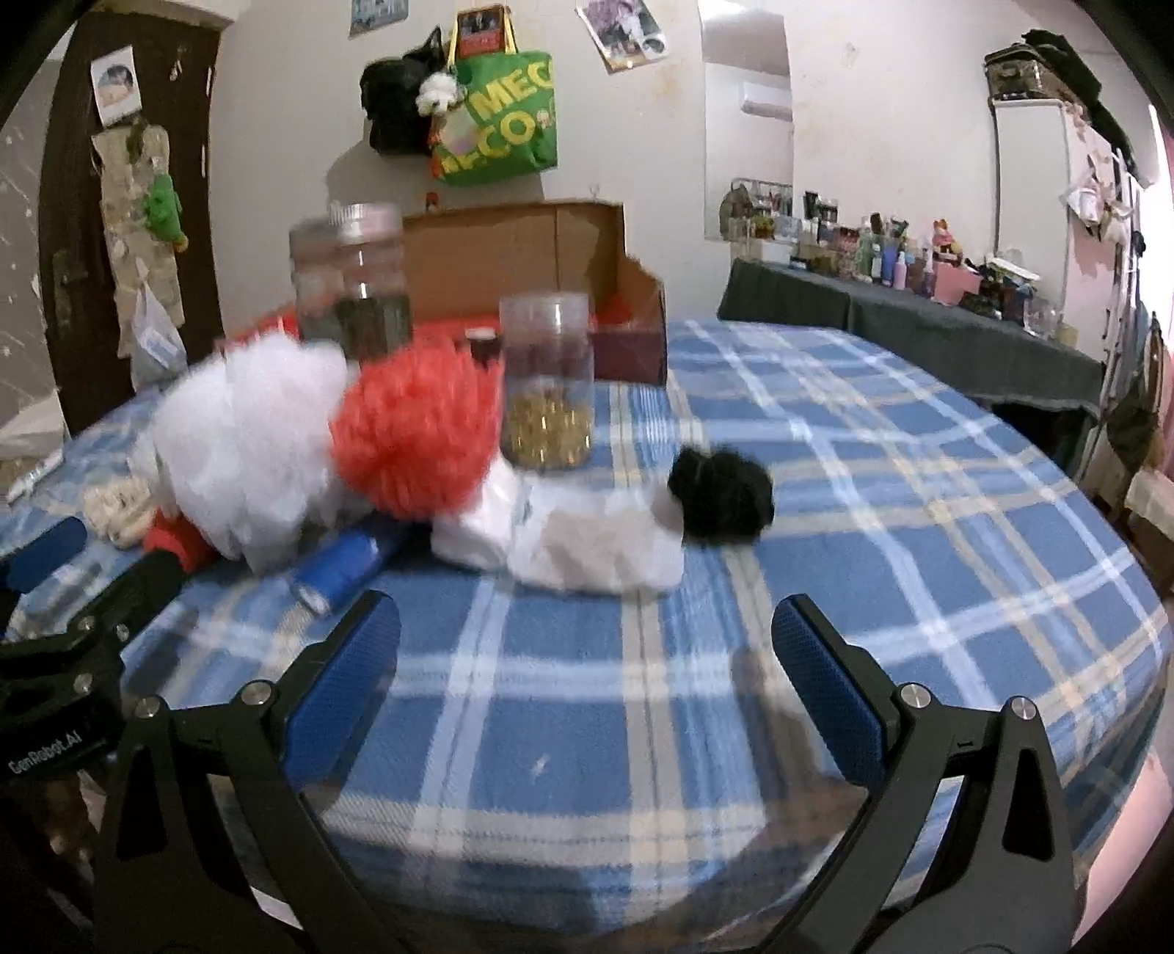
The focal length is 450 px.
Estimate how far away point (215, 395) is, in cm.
11.1
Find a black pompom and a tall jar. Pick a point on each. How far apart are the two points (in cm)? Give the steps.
Black pompom: at (723, 495), depth ≈ 15.1 cm
Tall jar: at (352, 271), depth ≈ 16.0 cm
Offset across the image ≈ 17.2 cm
Depth offset = 16.0 - 15.1 = 0.9 cm
Distance = √(offset across the image² + depth offset²) = √(17.2² + 0.9²) = 17.2 cm
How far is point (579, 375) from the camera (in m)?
0.199
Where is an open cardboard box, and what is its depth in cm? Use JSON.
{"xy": [529, 257], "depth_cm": 49.0}
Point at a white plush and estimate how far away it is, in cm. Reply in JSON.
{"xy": [587, 543], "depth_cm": 14.5}
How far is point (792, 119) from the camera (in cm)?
99.5
